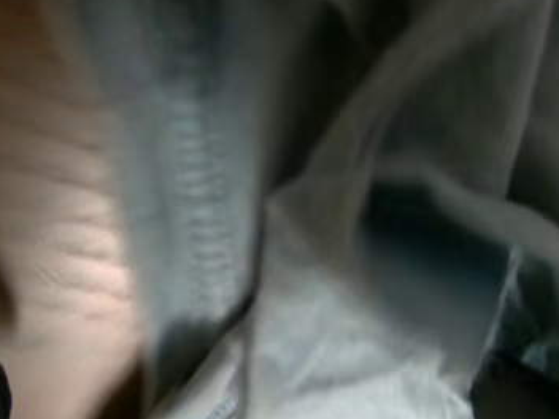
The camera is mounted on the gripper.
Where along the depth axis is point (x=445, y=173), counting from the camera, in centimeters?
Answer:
9.0
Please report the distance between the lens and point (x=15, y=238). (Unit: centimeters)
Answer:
9.0
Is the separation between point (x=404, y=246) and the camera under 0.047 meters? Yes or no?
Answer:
No
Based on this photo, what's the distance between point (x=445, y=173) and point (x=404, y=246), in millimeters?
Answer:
15
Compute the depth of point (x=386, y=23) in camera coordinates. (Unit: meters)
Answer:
0.080
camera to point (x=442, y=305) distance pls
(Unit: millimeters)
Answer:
99
